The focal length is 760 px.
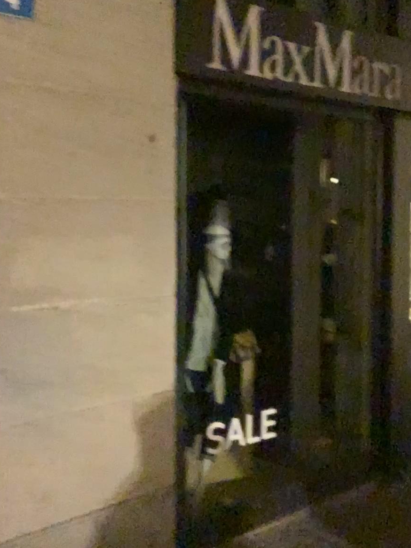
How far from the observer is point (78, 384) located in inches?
126

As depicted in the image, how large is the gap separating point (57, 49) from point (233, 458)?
8.73ft

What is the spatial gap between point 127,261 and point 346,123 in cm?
216

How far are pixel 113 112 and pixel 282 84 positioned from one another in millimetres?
1253

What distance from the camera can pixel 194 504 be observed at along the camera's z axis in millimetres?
4216

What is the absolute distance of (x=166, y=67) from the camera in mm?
3435

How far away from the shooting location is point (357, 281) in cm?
499

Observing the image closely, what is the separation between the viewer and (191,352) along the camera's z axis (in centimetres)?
480

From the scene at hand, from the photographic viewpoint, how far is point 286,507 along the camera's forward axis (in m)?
4.46

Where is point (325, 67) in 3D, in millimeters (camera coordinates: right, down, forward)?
(696, -1203, 4328)

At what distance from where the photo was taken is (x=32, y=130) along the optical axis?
9.72ft

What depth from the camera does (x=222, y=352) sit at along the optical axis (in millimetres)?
4968

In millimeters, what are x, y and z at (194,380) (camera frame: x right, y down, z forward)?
(-65, 646, 4616)

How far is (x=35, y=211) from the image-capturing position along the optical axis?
9.84 feet

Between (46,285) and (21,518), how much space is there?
93 cm

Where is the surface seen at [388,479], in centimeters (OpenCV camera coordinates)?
(121, 135, 505)
